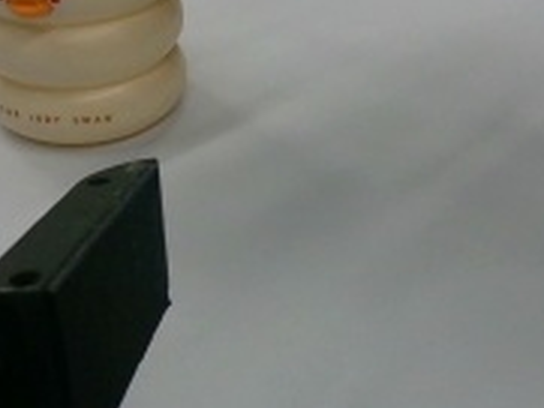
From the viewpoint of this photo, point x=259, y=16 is 45 cm away.
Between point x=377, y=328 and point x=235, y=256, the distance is 7 cm.
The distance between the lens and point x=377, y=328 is 25 cm.
